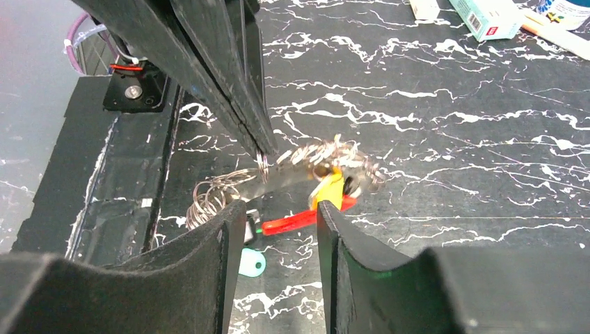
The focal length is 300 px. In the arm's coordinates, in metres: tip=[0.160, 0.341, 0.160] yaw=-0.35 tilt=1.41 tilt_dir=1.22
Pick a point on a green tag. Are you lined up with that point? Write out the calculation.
Green tag: at (252, 262)
Where the gripper would land if lowered straight down: (282, 271)
Gap right in the picture ≈ -0.026 m
Gap up in the picture ≈ 0.007 m
Picture right, in the arm's axes = (cos(yaw), sin(yaw)) = (cos(-0.35), sin(-0.35)) = (0.939, -0.343)
Picture up, in the arm's axes = (-sin(yaw), cos(yaw)) = (0.343, 0.939)
Move = gap right × picture right + gap up × picture up = -0.026 × (0.939, -0.343) + 0.007 × (0.343, 0.939) = (-0.022, 0.015) m
Goal = tip + move = (0.160, 0.341) + (-0.022, 0.015) = (0.138, 0.356) m
Distance to move = √((-0.022)² + 0.015²) = 0.027 m
Lined up (within 0.02 m)? 0.027 ≥ 0.02, so no
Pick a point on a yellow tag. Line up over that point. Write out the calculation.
Yellow tag: at (328, 191)
Where the gripper would land if lowered straight down: (282, 271)
Gap right in the picture ≈ 0.029 m
Gap up in the picture ≈ 0.022 m
Picture right, in the arm's axes = (cos(yaw), sin(yaw)) = (cos(-0.35), sin(-0.35)) = (0.939, -0.343)
Picture up, in the arm's axes = (-sin(yaw), cos(yaw)) = (0.343, 0.939)
Move = gap right × picture right + gap up × picture up = 0.029 × (0.939, -0.343) + 0.022 × (0.343, 0.939) = (0.035, 0.011) m
Goal = tip + move = (0.160, 0.341) + (0.035, 0.011) = (0.195, 0.352) m
Distance to move = √(0.035² + 0.011²) = 0.037 m
Lined up before moving (within 0.02 m)? 0.037 ≥ 0.02, so no
